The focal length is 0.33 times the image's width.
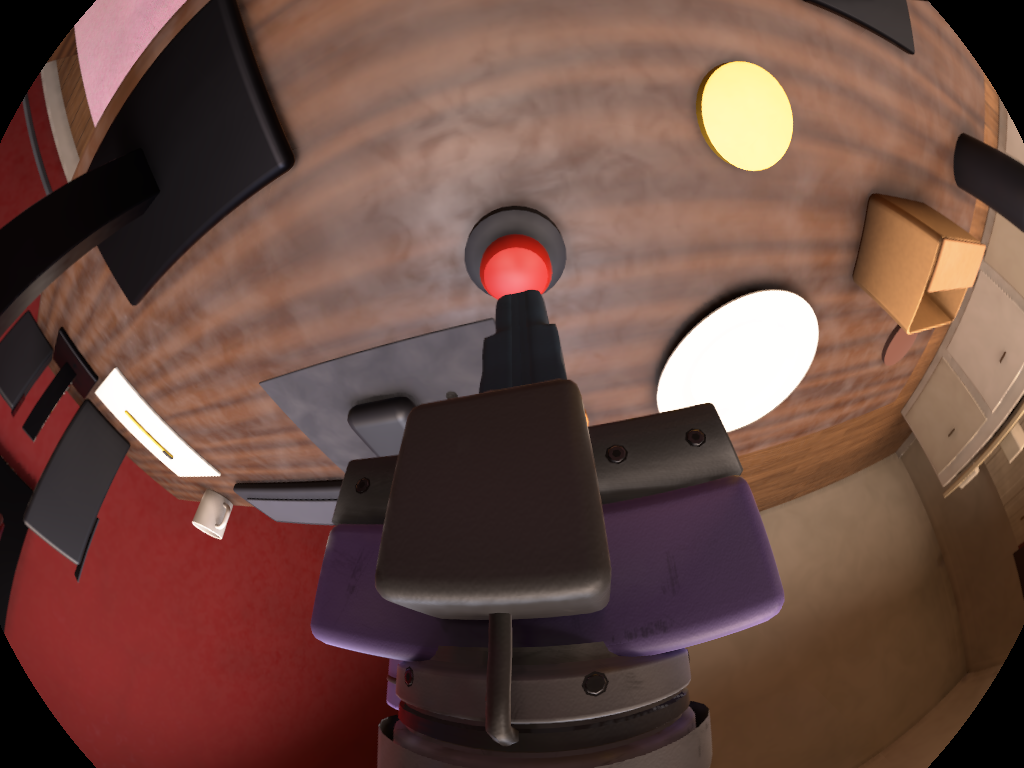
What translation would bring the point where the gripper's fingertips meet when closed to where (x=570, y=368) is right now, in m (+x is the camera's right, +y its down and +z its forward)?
(0.047, 0.017, 0.148)

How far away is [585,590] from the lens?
0.108ft

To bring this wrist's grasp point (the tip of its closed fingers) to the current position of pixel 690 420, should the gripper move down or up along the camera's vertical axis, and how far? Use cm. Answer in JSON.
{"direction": "down", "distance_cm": 3.9}

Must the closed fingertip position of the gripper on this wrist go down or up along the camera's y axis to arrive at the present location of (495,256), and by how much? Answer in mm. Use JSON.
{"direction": "up", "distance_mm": 42}

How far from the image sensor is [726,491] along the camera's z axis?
54mm

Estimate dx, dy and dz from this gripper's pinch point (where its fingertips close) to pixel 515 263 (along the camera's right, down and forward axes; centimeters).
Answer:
(-0.4, -3.8, 3.1)

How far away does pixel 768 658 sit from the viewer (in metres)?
1.648

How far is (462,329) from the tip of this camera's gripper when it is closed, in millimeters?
123

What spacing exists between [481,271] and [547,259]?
40 millimetres

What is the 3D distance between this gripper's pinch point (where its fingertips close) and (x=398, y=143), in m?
0.143

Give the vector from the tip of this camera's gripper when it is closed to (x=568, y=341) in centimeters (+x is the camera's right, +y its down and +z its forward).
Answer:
(4.1, -0.5, 12.7)

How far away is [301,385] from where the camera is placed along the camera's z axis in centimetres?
31.3

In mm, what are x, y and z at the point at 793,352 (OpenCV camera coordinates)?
(296, -33, 272)

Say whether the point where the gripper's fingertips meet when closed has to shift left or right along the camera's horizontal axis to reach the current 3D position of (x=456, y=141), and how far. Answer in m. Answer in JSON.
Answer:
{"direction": "left", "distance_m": 0.040}

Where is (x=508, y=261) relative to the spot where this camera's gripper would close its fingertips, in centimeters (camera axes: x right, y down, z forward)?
(-0.8, -3.9, 3.1)

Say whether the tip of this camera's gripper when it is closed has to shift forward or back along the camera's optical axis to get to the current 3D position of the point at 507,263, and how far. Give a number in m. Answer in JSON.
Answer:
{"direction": "forward", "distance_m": 0.031}

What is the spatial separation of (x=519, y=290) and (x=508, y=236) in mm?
33

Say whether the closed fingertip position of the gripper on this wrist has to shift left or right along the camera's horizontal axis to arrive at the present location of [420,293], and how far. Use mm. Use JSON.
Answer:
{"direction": "left", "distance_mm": 76}

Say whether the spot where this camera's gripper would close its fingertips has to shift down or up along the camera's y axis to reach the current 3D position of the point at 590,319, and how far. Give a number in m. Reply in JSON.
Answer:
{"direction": "up", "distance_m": 0.021}

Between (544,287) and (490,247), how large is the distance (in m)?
0.040
